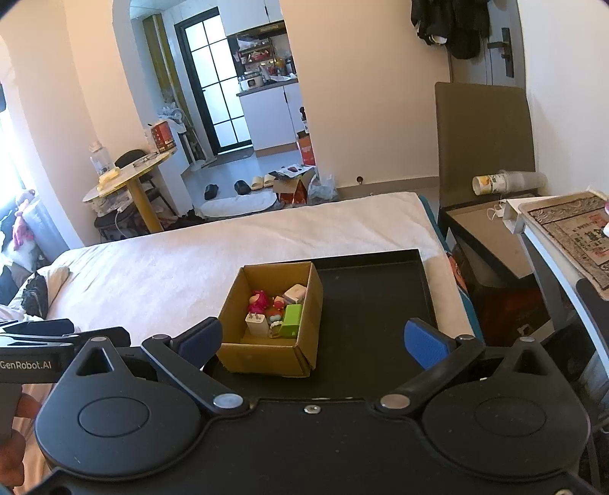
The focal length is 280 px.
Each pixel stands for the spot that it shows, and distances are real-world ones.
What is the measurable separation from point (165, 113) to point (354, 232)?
10.663ft

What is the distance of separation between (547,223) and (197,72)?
374.6 cm

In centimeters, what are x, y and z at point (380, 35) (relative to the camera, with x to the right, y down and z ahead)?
(36.7, -119.6, 120.9)

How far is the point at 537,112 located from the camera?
2.124 feet

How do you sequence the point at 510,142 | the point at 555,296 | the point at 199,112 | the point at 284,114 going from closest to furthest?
1. the point at 555,296
2. the point at 510,142
3. the point at 284,114
4. the point at 199,112

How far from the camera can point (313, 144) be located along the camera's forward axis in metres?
1.676

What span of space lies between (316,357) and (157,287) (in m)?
0.553

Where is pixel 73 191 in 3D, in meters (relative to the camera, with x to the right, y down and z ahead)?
(-1.653, -0.407, 1.393)

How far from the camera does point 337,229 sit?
30.35 inches

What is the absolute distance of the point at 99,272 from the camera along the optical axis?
0.897 m

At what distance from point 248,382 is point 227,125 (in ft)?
11.345

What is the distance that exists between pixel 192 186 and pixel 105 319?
2.341 meters

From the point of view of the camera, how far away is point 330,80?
1.418 metres

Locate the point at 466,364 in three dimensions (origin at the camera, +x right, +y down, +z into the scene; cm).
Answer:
(4.4, 3.3, 6.8)

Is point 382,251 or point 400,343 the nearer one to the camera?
point 400,343

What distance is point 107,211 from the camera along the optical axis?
153.5cm

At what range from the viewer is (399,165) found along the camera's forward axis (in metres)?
1.723

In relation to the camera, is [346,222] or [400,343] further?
[346,222]

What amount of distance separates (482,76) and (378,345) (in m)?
1.283

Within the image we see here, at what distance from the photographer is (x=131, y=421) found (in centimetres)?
4.2

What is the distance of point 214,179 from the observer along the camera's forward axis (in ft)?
8.941

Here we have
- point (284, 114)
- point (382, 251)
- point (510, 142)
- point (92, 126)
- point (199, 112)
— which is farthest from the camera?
point (199, 112)
